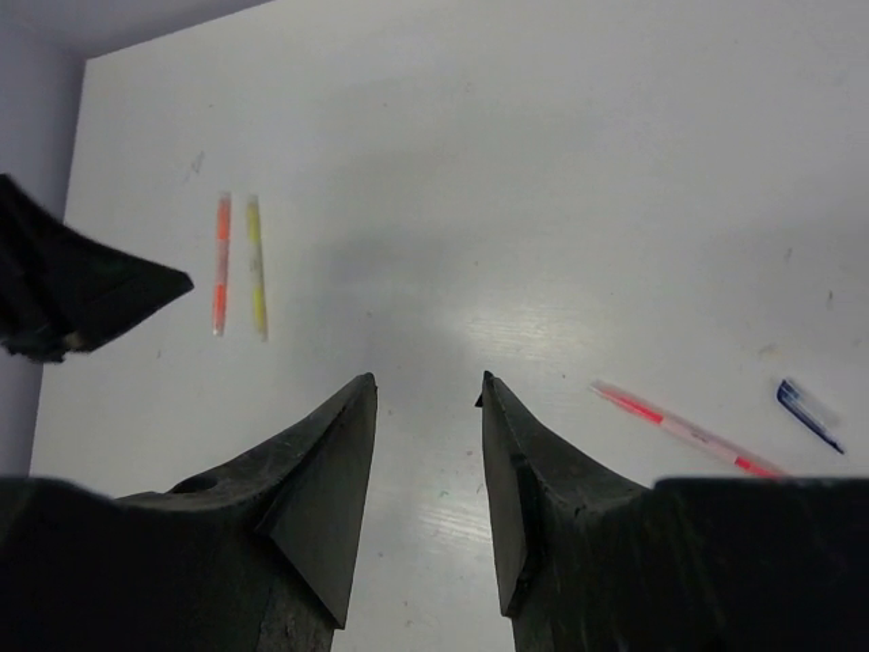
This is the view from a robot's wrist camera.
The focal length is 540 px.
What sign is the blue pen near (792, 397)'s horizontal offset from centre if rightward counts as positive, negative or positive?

positive

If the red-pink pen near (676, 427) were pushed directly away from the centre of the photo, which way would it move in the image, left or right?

right

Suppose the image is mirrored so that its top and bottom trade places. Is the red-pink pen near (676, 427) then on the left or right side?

right

